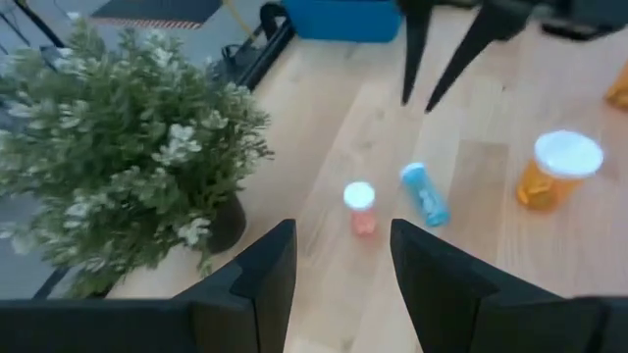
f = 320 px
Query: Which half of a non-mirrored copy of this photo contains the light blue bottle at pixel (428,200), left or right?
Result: right
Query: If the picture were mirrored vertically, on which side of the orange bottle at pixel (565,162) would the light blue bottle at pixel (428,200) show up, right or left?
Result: left
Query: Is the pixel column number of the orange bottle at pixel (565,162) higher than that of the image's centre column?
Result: yes
